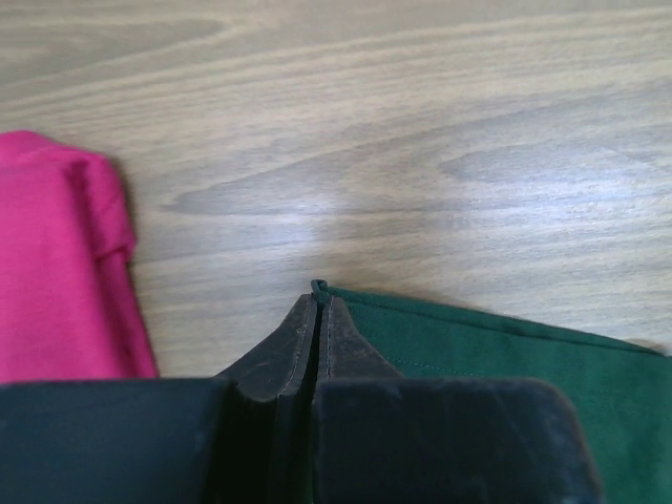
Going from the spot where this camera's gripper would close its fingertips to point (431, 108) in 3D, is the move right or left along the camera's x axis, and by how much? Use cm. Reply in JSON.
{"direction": "right", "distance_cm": 4.4}

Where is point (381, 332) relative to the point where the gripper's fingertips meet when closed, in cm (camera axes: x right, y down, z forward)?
(2.5, 1.6, 3.1)

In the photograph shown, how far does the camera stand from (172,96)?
6.87 inches

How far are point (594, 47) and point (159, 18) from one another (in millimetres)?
180

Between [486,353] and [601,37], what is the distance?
13.8 cm

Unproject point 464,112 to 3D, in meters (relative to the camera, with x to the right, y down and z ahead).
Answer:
(0.052, -0.060, 0.170)

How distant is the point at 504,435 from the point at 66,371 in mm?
192

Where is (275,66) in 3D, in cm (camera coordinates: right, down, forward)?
(-2.6, -8.0, 17.1)

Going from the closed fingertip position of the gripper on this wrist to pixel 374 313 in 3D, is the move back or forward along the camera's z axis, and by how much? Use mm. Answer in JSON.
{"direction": "forward", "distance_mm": 31}

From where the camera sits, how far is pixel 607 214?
0.567 ft

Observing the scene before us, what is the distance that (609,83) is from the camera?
6.52 inches

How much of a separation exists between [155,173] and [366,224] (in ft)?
0.312

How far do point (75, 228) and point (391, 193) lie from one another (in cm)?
12.8

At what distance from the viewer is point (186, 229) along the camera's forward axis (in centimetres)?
18.2

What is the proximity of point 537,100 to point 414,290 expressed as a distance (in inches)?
3.70

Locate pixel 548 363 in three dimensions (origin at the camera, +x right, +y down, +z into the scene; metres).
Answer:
(0.092, 0.047, 0.180)

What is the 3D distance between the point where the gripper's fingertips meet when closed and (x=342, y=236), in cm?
4.0

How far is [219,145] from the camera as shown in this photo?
0.177 meters

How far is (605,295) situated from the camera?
0.177 metres

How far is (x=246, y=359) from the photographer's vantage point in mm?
87

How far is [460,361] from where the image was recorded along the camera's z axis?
0.180 m

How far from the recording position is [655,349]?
17.9 cm
